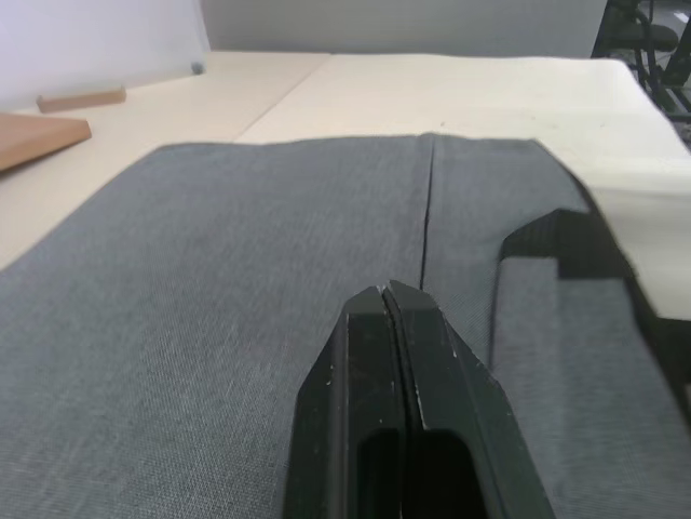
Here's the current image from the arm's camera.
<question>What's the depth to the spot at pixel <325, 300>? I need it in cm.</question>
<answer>14.0 cm</answer>
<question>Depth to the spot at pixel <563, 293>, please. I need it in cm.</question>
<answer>13.8 cm</answer>
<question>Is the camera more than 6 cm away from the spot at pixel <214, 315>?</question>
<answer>yes</answer>
